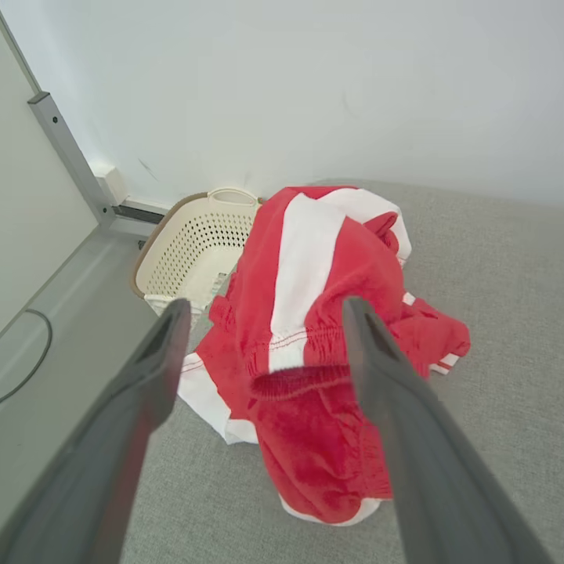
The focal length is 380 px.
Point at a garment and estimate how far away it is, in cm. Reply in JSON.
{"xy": [310, 328], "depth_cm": 18.7}
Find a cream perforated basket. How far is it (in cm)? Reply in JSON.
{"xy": [187, 234], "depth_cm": 86.3}
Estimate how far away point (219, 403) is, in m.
0.285
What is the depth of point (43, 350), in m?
0.860
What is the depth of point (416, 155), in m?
0.594
